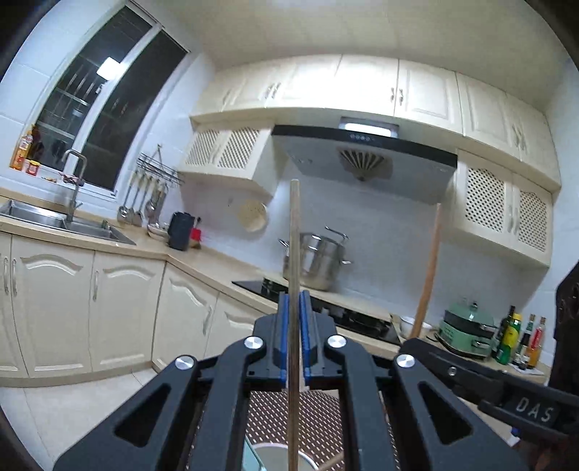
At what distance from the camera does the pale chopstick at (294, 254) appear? 12.9 cm
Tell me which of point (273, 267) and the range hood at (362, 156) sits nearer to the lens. The range hood at (362, 156)
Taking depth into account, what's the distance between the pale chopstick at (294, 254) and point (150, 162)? 166.1 cm
